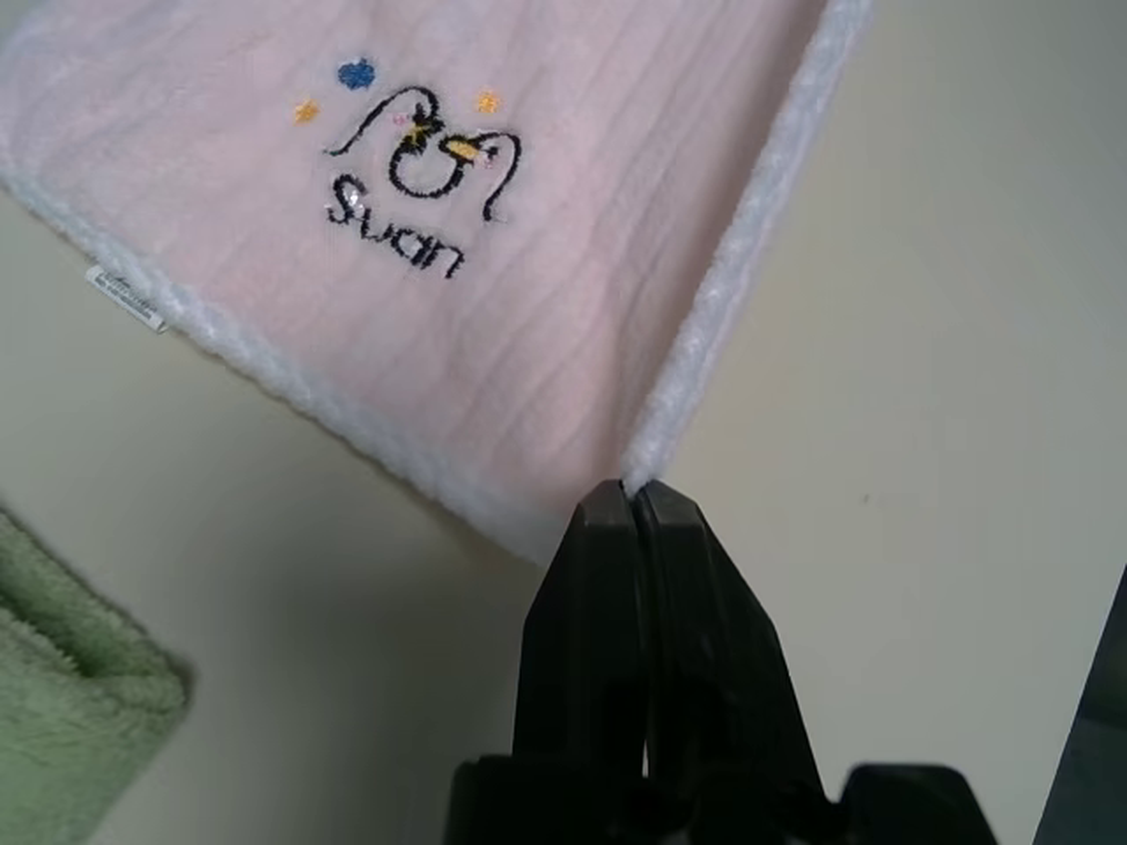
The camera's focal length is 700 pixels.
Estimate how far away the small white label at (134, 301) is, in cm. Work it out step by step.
Actual span ≈ 2.5 cm
Edge pixels: (92, 269), (166, 327)
Apparent span = √((166 − 92)² + (327 − 269)²) = 94 px
Distance from the camera = focal length × actual span / apparent span = 700 × 2.5 / 94 = 18.6 cm
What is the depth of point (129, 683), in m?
0.14
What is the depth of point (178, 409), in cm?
16.9
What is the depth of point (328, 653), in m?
0.16
